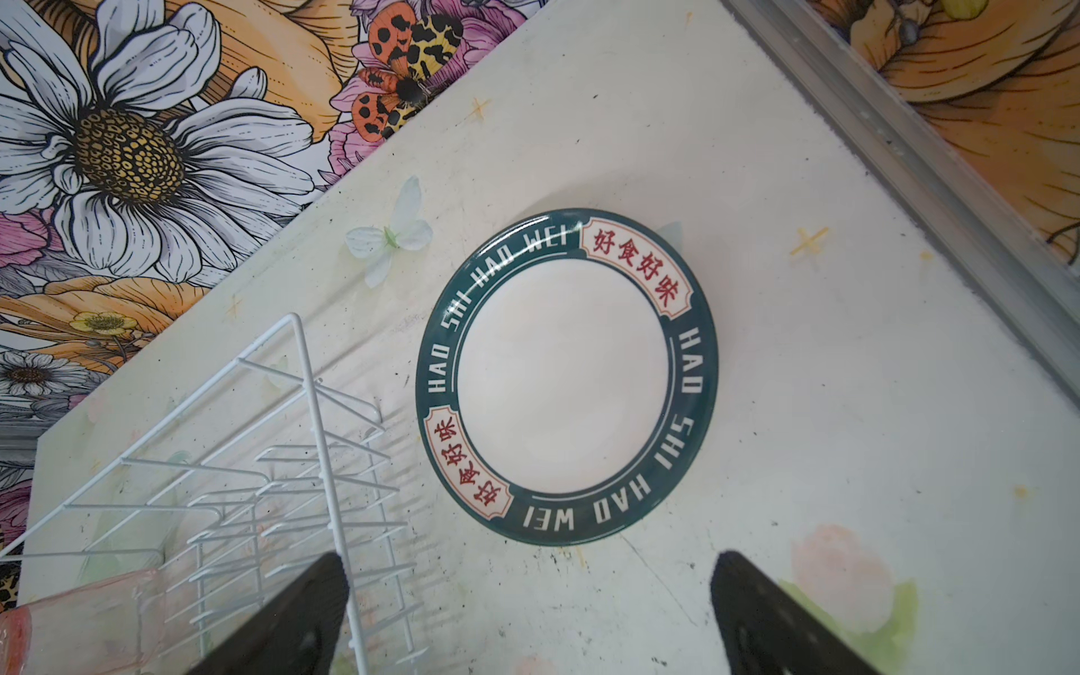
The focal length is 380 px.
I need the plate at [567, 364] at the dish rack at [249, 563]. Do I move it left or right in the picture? left
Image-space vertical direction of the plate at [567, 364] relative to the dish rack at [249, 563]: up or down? up
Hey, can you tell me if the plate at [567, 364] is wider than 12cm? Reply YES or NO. YES
